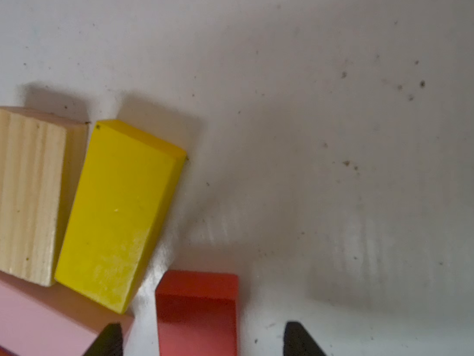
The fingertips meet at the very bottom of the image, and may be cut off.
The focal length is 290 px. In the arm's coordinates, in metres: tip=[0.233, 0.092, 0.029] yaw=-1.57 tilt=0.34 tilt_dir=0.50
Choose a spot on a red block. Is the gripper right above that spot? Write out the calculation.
Red block: at (197, 353)
Where the gripper would land: (204, 319)
Offset right in the picture: about -0.003 m
Offset up in the picture: about -0.015 m
Picture right, in the arm's axes = (cos(yaw), sin(yaw)) = (cos(-1.57), sin(-1.57)) = (0.001, -1.000)
Picture up, in the arm's axes = (-sin(yaw), cos(yaw)) = (1.000, 0.001)
Move = offset right * picture right + offset up * picture up = -0.003 * (0.001, -1.000) + (-0.015) * (1.000, 0.001) = (-0.015, 0.003) m
Goal = tip + move = (0.233, 0.092) + (-0.015, 0.003) = (0.218, 0.095) m
Length of the move = sqrt((-0.015)^2 + 0.003^2) = 0.015 m
Lined up (within 0.02 m)? 0.015 < 0.02, so yes
